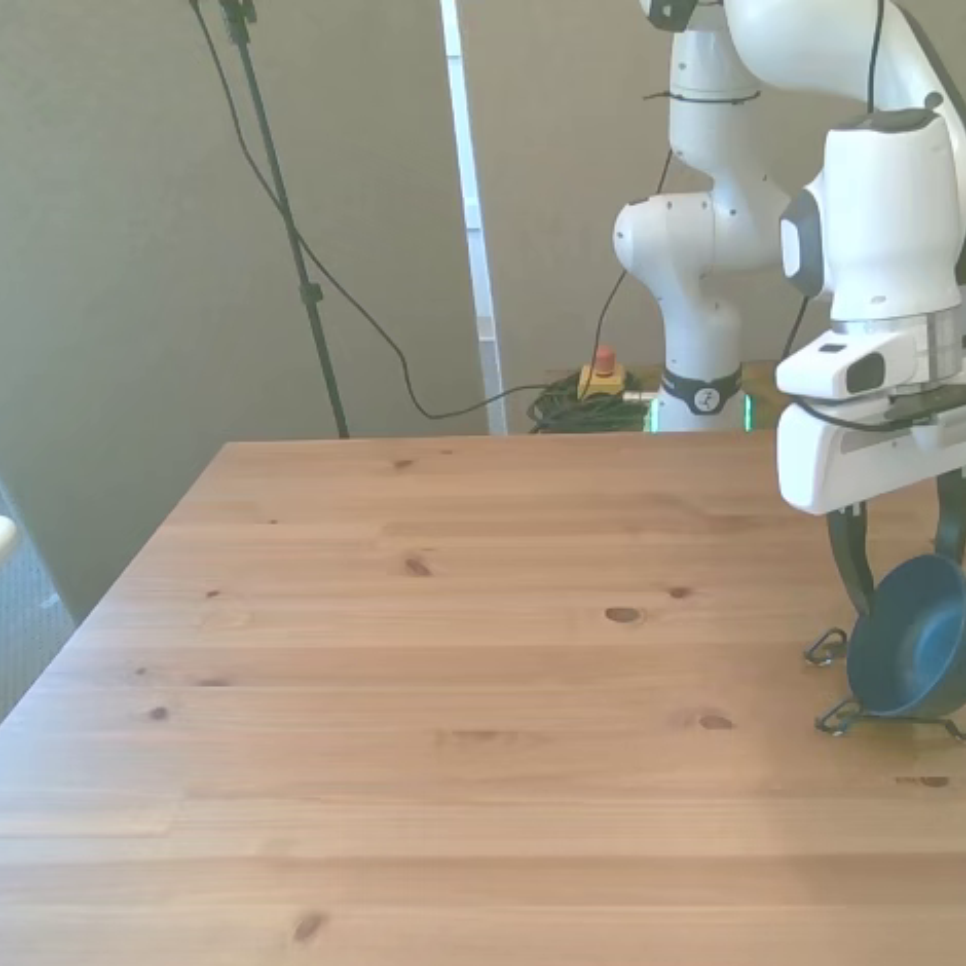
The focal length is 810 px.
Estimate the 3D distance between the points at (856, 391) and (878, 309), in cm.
5.8
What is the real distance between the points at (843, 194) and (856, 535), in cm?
23.5
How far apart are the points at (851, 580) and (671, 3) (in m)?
0.600
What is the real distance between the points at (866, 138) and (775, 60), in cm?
23.2
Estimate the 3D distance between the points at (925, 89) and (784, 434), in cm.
32.0
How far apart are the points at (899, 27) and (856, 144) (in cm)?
22.0
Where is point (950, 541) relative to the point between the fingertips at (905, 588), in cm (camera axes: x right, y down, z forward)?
3.5, -3.7, -0.1
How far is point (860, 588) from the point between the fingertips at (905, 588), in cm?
5.4
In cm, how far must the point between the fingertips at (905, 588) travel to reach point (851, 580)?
5.6
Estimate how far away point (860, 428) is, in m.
0.563
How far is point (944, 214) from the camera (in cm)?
51.9
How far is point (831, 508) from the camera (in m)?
0.588
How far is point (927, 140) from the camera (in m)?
0.509
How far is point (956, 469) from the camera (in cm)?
61.4
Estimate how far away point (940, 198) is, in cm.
51.5
